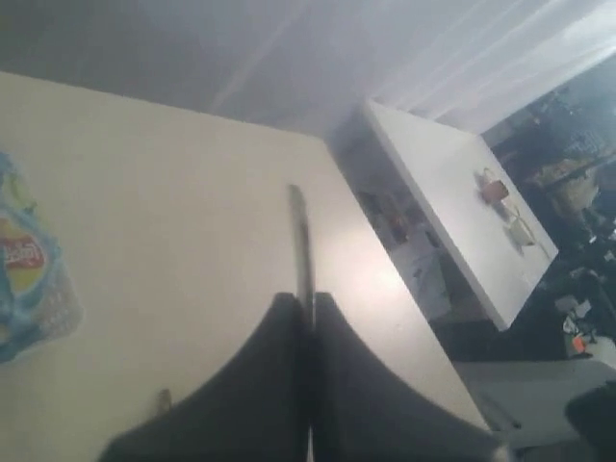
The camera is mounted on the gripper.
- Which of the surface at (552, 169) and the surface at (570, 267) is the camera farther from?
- the surface at (552, 169)
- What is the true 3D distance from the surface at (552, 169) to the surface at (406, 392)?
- roughly 344.2 cm
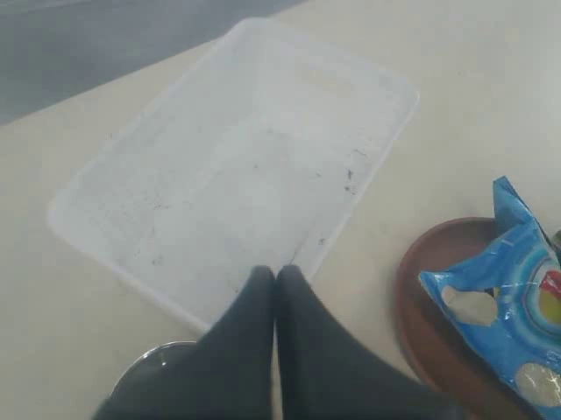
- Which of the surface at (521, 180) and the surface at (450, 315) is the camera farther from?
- the surface at (521, 180)
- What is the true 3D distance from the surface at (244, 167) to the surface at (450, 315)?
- roughly 19.2 cm
